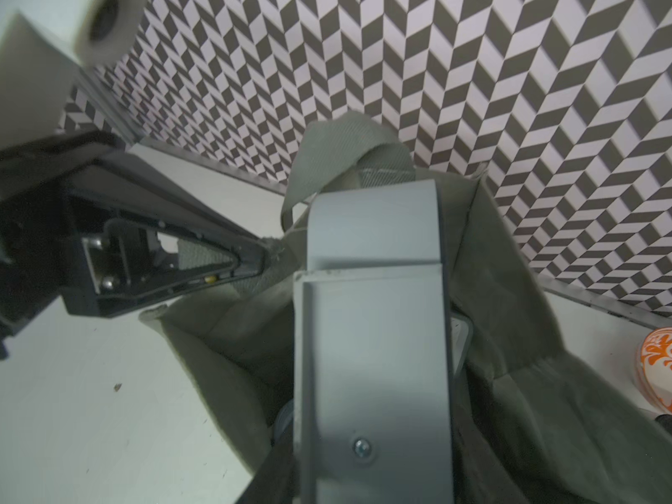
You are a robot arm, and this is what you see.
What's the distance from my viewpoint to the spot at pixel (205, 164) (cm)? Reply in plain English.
The distance from the camera to the spot at pixel (205, 164) is 63 centimeters.
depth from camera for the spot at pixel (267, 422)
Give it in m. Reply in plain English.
Looking through the camera, the spot at pixel (267, 422) is about 0.19 meters away.
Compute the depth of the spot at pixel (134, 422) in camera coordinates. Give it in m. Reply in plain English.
The range from the camera to the spot at pixel (134, 422) is 0.39 meters.
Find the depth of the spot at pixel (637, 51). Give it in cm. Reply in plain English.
Measured from the camera, the spot at pixel (637, 51) is 21 centimeters away.
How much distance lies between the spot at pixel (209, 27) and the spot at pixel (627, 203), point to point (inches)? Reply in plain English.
Taking depth into account, the spot at pixel (209, 27) and the spot at pixel (627, 203) are 22 inches apart.
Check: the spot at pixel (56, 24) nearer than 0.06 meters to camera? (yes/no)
no
